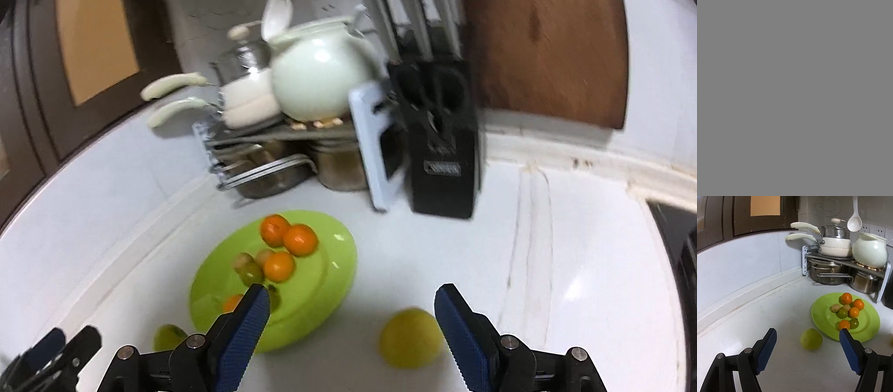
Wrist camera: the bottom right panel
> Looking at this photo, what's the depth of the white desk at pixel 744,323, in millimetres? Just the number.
303
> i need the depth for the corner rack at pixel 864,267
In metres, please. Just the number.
0.318
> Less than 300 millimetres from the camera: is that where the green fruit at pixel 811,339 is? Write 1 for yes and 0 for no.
1
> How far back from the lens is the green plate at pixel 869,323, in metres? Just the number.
0.244
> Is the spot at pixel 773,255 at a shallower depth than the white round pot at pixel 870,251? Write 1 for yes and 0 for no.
0
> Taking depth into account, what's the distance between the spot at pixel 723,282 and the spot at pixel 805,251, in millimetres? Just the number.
386
